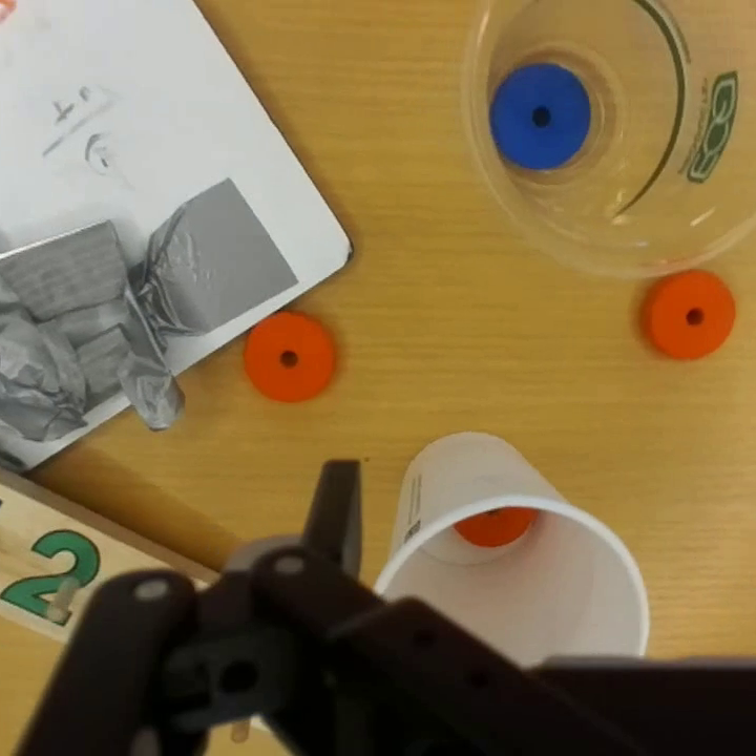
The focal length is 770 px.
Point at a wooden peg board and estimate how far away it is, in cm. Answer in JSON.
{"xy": [12, 537], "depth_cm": 29.8}
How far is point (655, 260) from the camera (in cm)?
31.5
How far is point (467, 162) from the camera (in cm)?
30.0
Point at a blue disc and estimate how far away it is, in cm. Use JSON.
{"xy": [540, 116], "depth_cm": 29.0}
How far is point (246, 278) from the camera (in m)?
0.300
